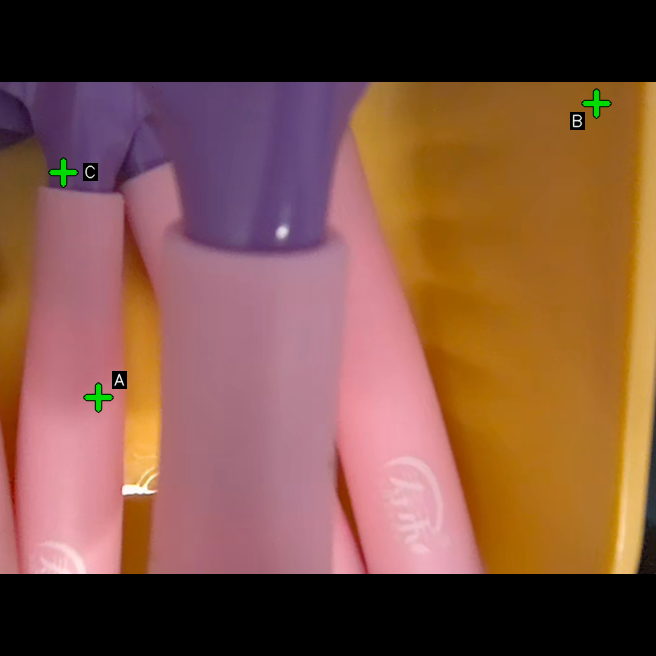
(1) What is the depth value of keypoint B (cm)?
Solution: 11.1 cm
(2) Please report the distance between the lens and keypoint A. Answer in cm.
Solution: 11.5 cm
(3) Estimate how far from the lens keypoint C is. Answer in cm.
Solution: 10.7 cm
